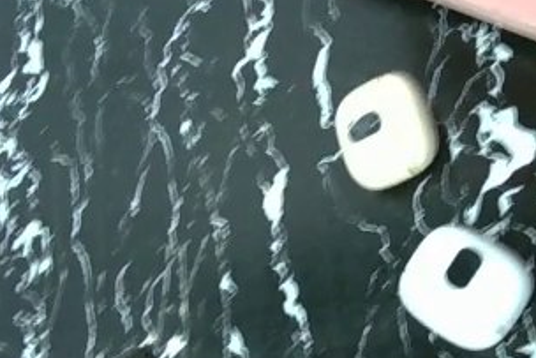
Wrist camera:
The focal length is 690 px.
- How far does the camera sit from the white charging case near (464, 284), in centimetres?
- 28.8 cm
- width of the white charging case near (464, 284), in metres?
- 0.053 m
